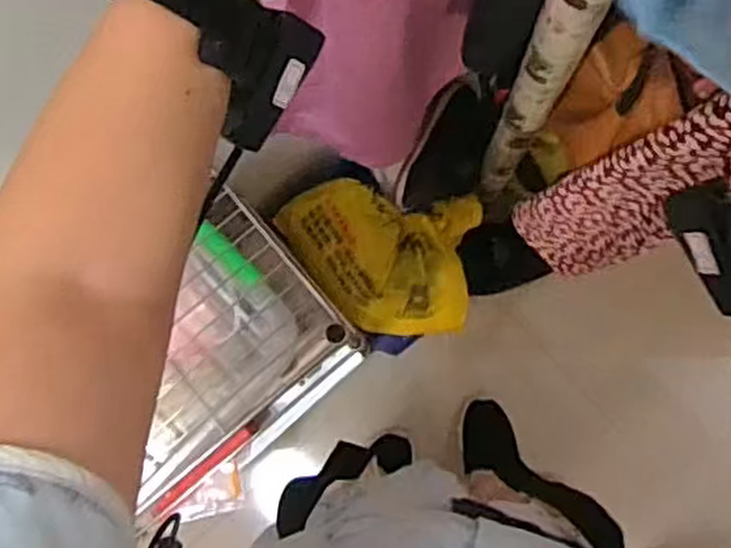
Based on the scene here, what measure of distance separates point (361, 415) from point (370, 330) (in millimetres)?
592

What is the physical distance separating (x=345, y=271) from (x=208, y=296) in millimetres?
416

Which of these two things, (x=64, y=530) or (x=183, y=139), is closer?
(x=64, y=530)

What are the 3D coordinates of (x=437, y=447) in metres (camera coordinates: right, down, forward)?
(0.117, 0.285, 1.327)

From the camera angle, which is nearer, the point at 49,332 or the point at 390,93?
the point at 49,332

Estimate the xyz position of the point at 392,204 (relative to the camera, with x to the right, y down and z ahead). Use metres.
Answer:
(0.039, -0.102, 1.153)

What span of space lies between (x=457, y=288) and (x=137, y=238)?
837 millimetres

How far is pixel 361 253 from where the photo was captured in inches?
43.60

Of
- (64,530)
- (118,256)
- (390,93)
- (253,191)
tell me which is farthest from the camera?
(253,191)

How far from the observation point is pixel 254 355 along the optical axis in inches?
28.43

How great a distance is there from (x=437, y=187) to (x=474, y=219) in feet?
0.245

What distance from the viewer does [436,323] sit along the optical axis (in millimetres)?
1110

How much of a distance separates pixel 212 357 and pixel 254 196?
0.426 m

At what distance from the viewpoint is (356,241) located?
3.647 feet

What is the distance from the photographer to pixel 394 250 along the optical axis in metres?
1.113

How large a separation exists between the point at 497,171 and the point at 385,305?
0.838 feet

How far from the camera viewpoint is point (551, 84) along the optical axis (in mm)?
777

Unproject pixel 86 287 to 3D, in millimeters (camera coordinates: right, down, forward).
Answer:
(-107, 5, 300)

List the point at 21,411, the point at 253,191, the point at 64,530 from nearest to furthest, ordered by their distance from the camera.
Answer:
the point at 64,530 → the point at 21,411 → the point at 253,191

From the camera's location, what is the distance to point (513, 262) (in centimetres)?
134.7

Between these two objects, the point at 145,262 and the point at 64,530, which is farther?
the point at 145,262

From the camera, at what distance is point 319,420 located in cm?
159.8

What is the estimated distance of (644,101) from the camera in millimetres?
688
